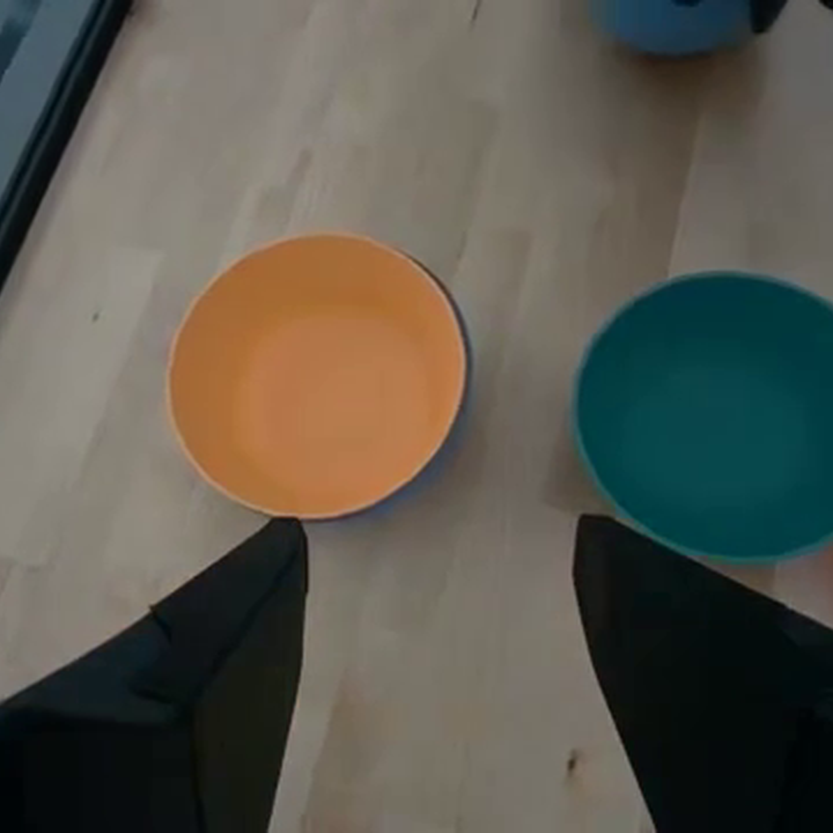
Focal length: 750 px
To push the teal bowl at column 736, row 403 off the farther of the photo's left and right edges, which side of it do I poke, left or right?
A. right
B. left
A. right
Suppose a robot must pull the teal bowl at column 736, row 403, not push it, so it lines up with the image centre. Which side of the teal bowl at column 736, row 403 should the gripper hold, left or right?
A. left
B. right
A. left
